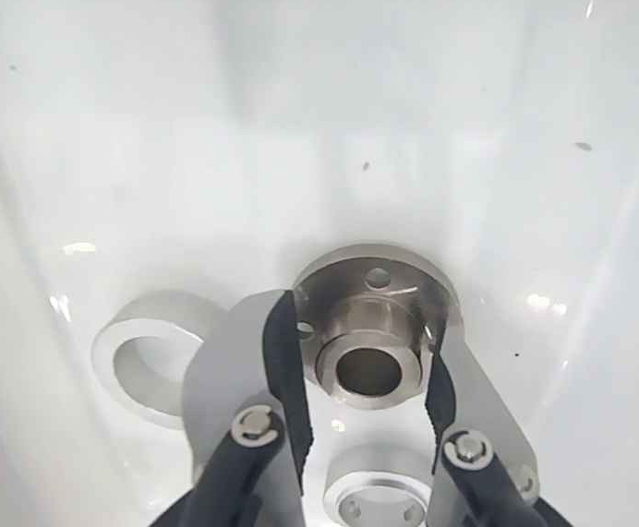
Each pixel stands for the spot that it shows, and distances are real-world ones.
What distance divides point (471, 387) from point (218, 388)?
0.058 meters

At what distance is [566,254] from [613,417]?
0.070 metres

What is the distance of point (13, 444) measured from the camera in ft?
0.673

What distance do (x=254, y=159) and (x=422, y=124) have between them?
45 millimetres

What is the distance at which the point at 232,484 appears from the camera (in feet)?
0.237

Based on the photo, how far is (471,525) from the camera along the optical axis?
2.72 inches

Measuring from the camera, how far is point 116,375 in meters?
0.152

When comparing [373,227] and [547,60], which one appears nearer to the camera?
[547,60]

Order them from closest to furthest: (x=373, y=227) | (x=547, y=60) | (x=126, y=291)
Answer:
(x=547, y=60)
(x=373, y=227)
(x=126, y=291)

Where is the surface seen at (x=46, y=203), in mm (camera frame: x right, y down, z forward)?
(-82, -18, 143)

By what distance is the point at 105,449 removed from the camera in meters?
0.196

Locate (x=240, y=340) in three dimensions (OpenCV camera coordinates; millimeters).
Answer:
(-18, 18, 103)

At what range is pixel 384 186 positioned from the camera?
122 millimetres

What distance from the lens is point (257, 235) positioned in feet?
0.443

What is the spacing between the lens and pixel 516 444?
0.084m

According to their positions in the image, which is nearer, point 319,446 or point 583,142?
point 583,142

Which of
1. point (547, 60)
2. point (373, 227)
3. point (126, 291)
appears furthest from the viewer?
point (126, 291)

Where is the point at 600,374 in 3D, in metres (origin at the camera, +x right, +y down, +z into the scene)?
(0.094, 0.036, 0.134)

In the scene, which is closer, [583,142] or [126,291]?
[583,142]

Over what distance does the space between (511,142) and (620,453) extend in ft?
0.417

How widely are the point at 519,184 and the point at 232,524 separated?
0.339 ft

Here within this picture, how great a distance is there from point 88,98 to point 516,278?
12.7cm

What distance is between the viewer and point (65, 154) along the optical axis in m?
0.135
